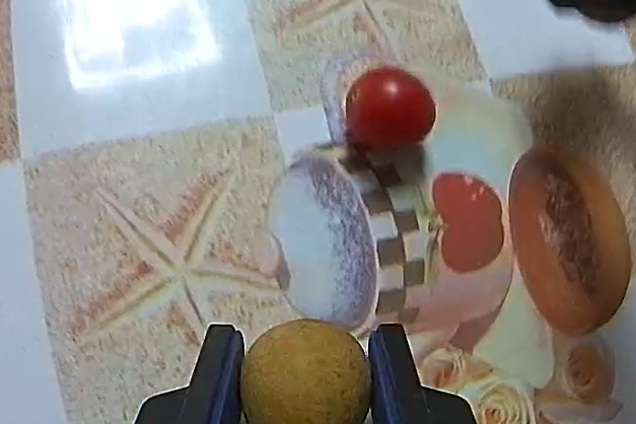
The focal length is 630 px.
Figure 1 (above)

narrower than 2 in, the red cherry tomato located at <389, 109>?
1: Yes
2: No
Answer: 1
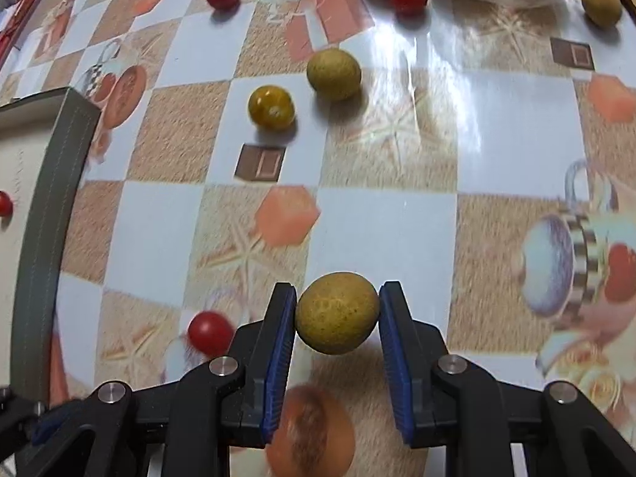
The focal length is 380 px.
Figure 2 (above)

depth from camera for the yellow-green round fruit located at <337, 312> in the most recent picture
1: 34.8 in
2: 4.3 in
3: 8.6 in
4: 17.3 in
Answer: 2
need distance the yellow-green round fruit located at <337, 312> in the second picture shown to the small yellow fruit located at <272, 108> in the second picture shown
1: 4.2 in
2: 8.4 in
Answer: 1
